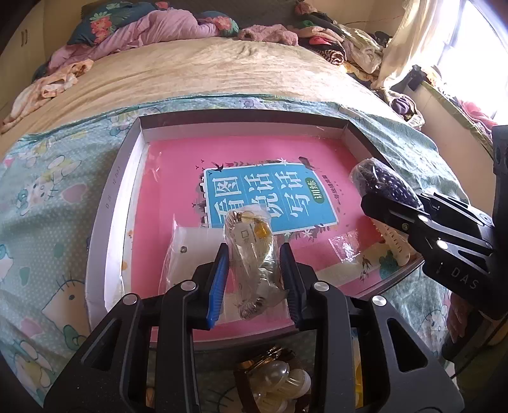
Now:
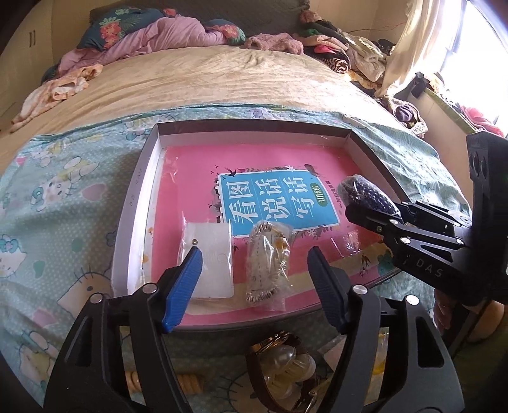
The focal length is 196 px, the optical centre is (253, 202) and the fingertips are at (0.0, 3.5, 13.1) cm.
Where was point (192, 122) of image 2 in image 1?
[178, 113]
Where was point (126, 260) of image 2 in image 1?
[102, 268]
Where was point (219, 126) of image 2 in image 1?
[206, 117]
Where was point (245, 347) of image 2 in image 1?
[233, 363]
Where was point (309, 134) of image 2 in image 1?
[304, 125]
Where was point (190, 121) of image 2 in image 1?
[175, 113]
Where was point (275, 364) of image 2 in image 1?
[266, 381]
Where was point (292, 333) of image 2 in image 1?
[286, 347]
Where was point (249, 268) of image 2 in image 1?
[234, 274]
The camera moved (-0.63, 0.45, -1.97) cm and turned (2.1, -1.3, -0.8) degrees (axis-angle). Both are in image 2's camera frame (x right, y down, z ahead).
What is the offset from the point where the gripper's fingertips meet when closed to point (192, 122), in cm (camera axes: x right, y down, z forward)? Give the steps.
Same point in image 1: (178, 113)
Lens distortion: too large to triangulate
Depth ≈ 22.9 cm
Right of the camera ≈ -7.8 cm
Down from the camera ≈ -10.4 cm
From the fingertips = (right, down, depth) − fingertips = (-7.8, -10.4, 22.9) − (0.0, 3.5, 13.1) = (-7.8, -13.9, 9.8) cm
Between the fingers? no
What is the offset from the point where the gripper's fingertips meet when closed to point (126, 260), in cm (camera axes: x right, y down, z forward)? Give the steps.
Same point in image 1: (102, 268)
Lens distortion: too large to triangulate
Depth ≈ 11.6 cm
Right of the camera ≈ -9.3 cm
Down from the camera ≈ 4.2 cm
From the fingertips = (right, down, depth) − fingertips = (-9.3, 4.2, 11.6) − (0.0, 3.5, 13.1) = (-9.3, 0.7, -1.5) cm
Between the fingers? no
